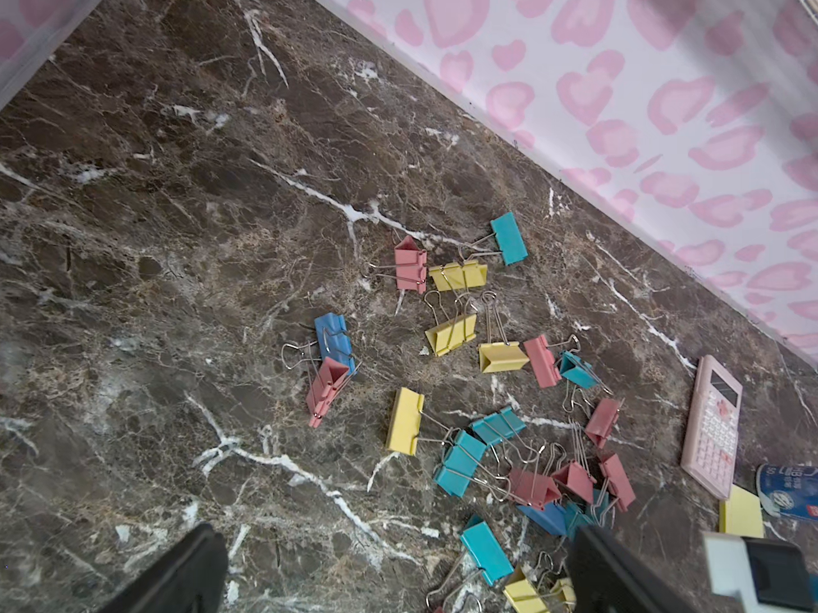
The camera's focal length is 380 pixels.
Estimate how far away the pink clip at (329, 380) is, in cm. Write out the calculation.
Physical size ≈ 4.6 cm
Edge pixels: (311, 416), (340, 362)
Size in pixels = √((340 - 311)² + (416 - 362)²) = 61 px
Depth = focal length × physical size / size in pixels = 380 × 4.6 / 61 = 28.7 cm
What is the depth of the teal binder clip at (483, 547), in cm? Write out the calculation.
Physical size ≈ 5.6 cm
Edge pixels: (468, 522), (502, 577)
Size in pixels = √((502 - 468)² + (577 - 522)²) = 65 px
Depth = focal length × physical size / size in pixels = 380 × 5.6 / 65 = 32.7 cm
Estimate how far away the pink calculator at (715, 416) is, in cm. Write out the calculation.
Physical size ≈ 16.4 cm
Edge pixels: (704, 486), (724, 368)
Size in pixels = √((724 - 704)² + (486 - 368)²) = 120 px
Depth = focal length × physical size / size in pixels = 380 × 16.4 / 120 = 51.9 cm
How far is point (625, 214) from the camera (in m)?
0.554
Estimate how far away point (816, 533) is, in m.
0.567
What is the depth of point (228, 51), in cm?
35.4
